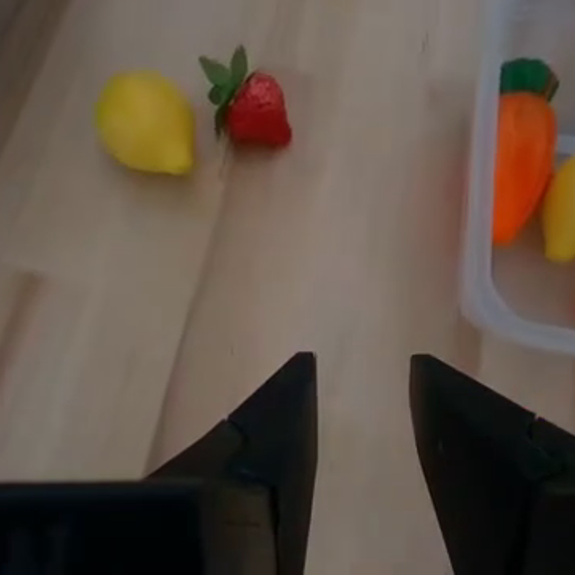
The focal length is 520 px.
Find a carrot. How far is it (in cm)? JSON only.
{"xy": [524, 123], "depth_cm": 23.7}
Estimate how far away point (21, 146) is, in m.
0.264
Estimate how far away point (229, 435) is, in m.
0.070
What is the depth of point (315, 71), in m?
0.292
